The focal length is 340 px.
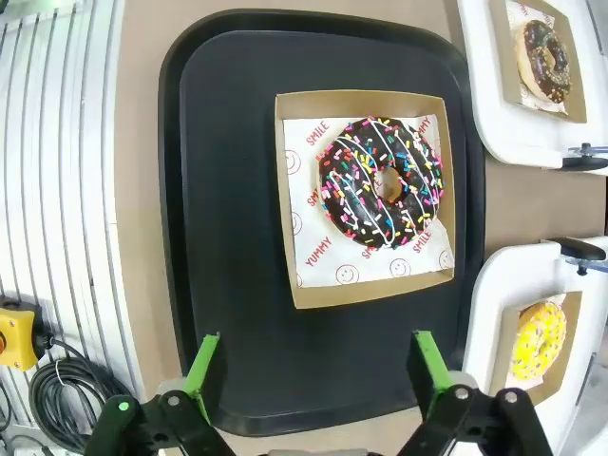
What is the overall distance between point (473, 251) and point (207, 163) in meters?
0.242

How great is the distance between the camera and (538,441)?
0.063m

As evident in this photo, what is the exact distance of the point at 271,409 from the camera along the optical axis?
0.278 m

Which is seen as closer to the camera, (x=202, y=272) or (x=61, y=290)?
(x=202, y=272)

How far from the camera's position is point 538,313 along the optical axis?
0.968 feet

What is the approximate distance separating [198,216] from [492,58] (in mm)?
311

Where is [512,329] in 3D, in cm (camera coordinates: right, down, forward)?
(21.3, 9.7, 29.9)

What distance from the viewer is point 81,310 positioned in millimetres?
371

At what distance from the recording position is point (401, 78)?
26.3 centimetres

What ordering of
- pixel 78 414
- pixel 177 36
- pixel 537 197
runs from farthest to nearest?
pixel 78 414
pixel 537 197
pixel 177 36

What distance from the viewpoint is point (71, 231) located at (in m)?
0.352

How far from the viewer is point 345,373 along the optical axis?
0.288 m

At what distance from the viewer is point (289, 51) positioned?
0.242 metres

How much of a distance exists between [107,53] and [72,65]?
0.049 meters

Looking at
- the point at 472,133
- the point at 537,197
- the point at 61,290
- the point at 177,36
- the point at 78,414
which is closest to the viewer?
the point at 177,36

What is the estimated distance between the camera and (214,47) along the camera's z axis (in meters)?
0.230

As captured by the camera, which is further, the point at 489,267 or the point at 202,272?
the point at 489,267

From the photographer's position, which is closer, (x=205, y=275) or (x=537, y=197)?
(x=205, y=275)

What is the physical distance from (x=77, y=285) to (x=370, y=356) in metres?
0.356

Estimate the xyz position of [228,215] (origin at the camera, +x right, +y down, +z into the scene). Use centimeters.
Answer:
(-5.7, -1.5, 25.1)

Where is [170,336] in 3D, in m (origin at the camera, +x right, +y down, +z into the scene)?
(-0.106, 0.080, 0.249)

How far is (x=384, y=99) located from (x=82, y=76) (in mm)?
353

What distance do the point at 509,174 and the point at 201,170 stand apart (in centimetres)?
28.9
